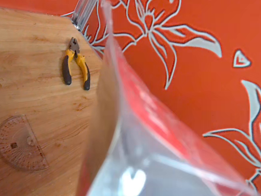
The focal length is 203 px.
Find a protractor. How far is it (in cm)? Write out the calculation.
Pixel: (21, 144)
Edge pixels: (5, 120), (28, 171)
Size in the image = sqrt((28 - 5)^2 + (171 - 120)^2) = 56 px
True size: about 8.7 cm
Depth = focal length * true size / size in the image = 203 * 8.7 / 56 = 31.5 cm
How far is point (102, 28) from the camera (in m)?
0.649
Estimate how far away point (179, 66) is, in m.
0.553
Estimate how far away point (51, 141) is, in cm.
34.7
